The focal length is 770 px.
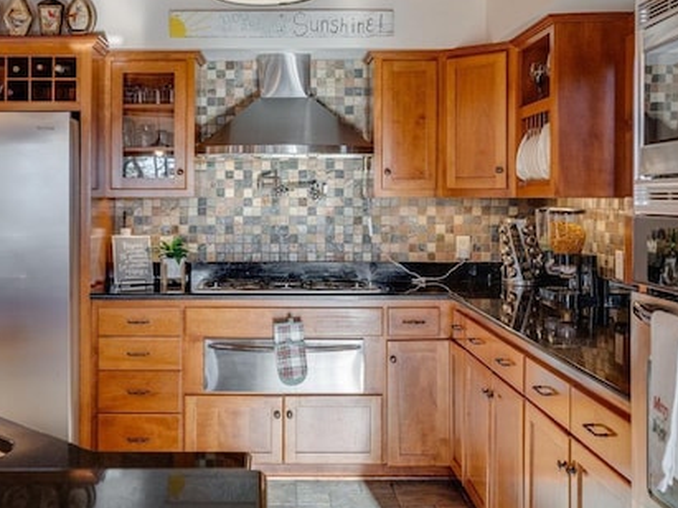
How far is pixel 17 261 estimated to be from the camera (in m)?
3.66

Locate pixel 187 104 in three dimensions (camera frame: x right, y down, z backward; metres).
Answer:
(-0.81, -0.80, -4.04)

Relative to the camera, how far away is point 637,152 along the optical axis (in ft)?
5.90

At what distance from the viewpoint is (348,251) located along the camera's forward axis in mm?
4467

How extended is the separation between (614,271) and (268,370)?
168 cm

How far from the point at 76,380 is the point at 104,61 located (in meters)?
1.67

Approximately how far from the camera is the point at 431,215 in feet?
14.7

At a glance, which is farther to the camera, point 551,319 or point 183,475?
point 551,319

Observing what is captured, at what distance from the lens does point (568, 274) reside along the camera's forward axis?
3.33 metres

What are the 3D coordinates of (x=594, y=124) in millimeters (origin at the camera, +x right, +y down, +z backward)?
(1086, -554, -3341)

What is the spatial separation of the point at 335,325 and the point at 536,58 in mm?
1647

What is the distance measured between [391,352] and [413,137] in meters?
1.15

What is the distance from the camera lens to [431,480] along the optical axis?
392 cm

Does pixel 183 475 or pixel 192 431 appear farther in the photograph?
pixel 192 431

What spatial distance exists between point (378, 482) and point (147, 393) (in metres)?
1.24

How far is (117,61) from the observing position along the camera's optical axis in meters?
4.02

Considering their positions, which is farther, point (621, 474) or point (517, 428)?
point (517, 428)

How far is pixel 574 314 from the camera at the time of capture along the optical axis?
10.3 ft

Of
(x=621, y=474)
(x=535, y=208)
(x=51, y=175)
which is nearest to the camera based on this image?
(x=621, y=474)

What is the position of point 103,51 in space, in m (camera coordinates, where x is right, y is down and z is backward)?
(-1.24, -1.06, -3.95)

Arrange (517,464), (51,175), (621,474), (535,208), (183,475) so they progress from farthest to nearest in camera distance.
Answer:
(535,208) > (51,175) > (517,464) > (621,474) > (183,475)

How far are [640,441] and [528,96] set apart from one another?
2.41 meters

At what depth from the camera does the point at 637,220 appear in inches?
71.0
